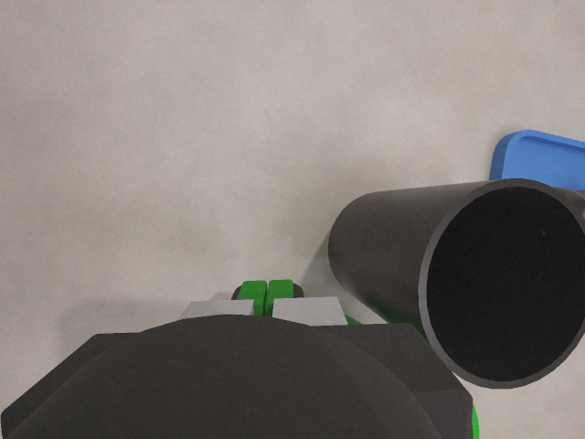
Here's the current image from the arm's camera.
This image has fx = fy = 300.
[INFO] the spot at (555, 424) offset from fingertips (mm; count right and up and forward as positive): (222, -142, 86)
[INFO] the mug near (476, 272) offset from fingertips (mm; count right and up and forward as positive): (114, 2, 36)
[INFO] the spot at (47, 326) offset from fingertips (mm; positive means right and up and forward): (-128, -29, 37)
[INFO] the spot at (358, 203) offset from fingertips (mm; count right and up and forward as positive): (52, 38, 59)
